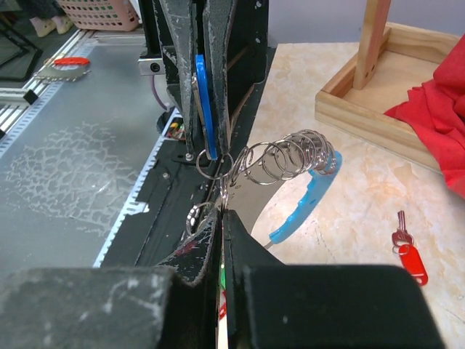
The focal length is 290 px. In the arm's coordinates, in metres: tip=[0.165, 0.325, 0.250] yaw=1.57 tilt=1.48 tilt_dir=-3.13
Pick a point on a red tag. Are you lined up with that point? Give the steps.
Red tag: at (410, 258)
Going straight down, the gripper lands at: (225, 215)
Offset right in the picture ≈ 0.186 m
Offset up in the picture ≈ 0.045 m, ignoring height (the point only appears below the landing spot because of the viewpoint)
Picture right, in the arm's axes = (cos(yaw), sin(yaw)) = (cos(1.57), sin(1.57)) = (0.001, 1.000)
Picture up, in the arm's axes = (-sin(yaw), cos(yaw)) = (-1.000, 0.001)
Move = offset right × picture right + offset up × picture up = 0.186 × (0.001, 1.000) + 0.045 × (-1.000, 0.001) = (-0.045, 0.186) m
Target = tip + move = (0.165, 0.325) + (-0.045, 0.186) = (0.120, 0.511) m
Length of the move = √((-0.045)² + 0.186²) = 0.191 m
Lined up (within 0.02 m)? 0.191 ≥ 0.02, so no
